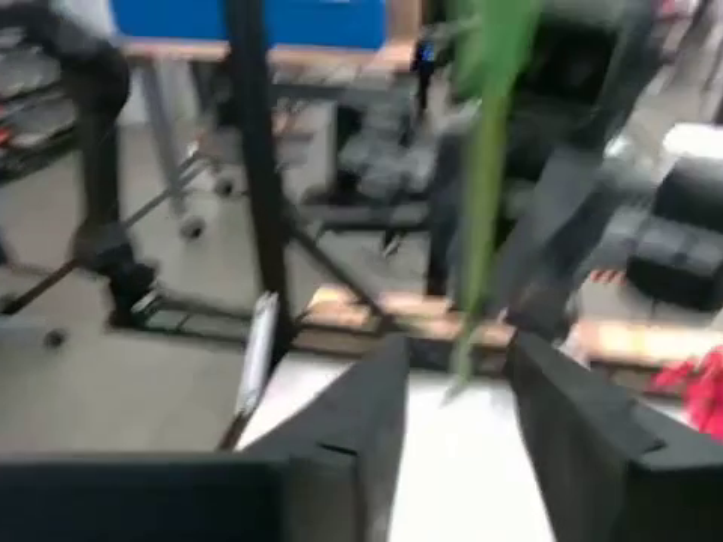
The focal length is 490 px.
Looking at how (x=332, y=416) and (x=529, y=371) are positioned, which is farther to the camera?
(x=529, y=371)

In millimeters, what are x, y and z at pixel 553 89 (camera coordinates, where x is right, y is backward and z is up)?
(83, -204, 79)

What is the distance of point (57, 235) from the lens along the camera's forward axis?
8.315ft

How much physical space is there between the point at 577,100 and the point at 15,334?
2236mm

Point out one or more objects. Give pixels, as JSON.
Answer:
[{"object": "stem", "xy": [488, 167]}]

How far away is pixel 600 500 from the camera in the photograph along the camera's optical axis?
0.212ft

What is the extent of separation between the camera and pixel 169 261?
2274mm

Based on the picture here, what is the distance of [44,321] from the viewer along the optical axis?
195.0 centimetres

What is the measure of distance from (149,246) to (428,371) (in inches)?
79.59

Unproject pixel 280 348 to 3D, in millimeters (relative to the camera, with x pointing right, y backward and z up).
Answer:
(-113, -717, -111)

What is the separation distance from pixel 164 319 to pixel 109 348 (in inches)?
50.36

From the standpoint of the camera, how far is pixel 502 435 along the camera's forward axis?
594 millimetres

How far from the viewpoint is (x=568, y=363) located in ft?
0.28

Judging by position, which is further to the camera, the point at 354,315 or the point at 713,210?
the point at 354,315

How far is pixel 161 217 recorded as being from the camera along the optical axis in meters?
2.60

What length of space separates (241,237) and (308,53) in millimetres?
926

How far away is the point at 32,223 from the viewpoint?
8.635ft

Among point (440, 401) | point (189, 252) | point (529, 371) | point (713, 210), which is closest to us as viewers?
point (529, 371)
